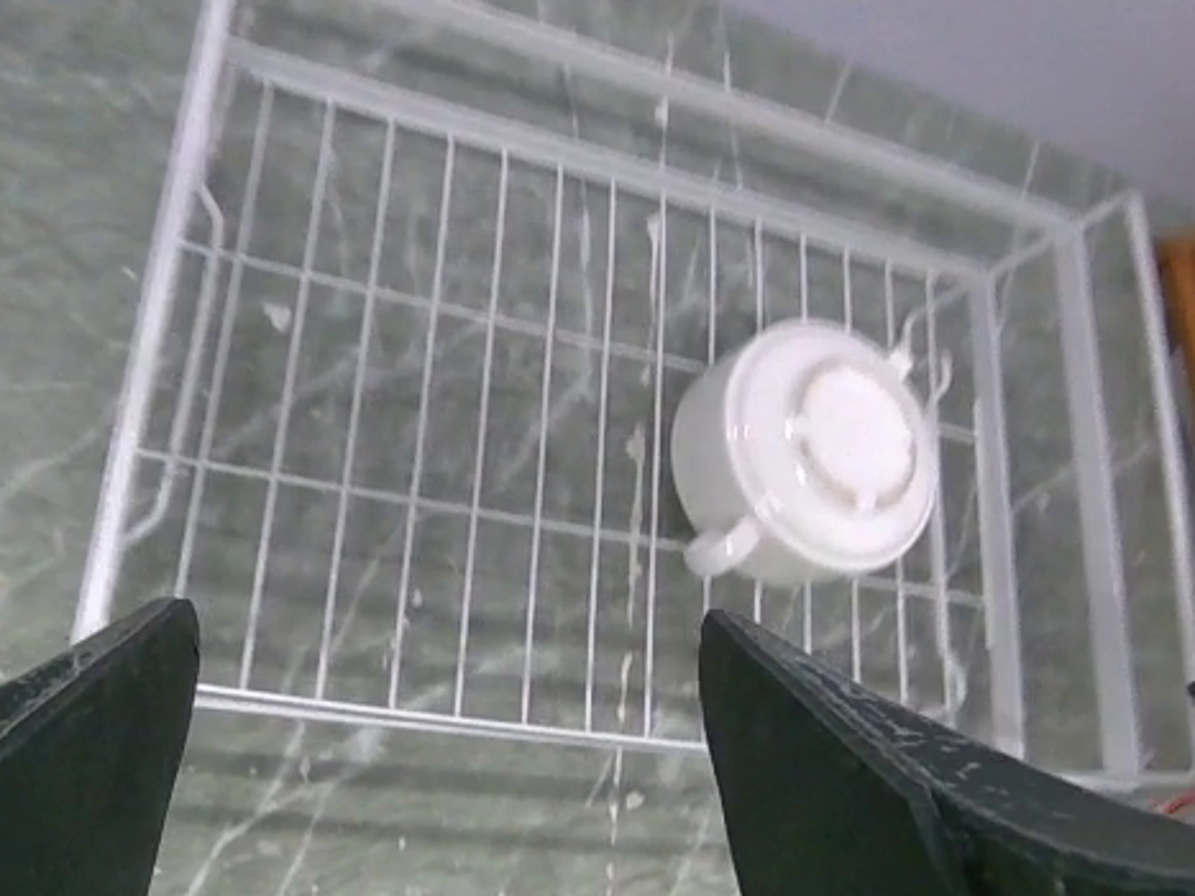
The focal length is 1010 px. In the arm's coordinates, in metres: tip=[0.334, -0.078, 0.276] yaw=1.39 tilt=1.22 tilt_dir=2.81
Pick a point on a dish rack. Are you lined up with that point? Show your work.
Dish rack: at (438, 293)
Where the gripper would land if it went straight down: (215, 756)
Offset right in the image ≈ 0.084 m
Offset up in the image ≈ 0.209 m
Image right, in the arm's axes = (cos(yaw), sin(yaw)) = (cos(1.39), sin(1.39)) = (0.180, 0.984)
Image up, in the arm's axes = (-sin(yaw), cos(yaw)) = (-0.984, 0.180)
Move = offset right · image right + offset up · image up = 0.084 · (0.180, 0.984) + 0.209 · (-0.984, 0.180) = (-0.191, 0.120) m
Goal = tip + move = (0.334, -0.078) + (-0.191, 0.120) = (0.143, 0.042) m
Length of the move = √((-0.191)² + 0.120²) = 0.226 m
Lined up (within 0.02 m)? 0.226 ≥ 0.02, so no
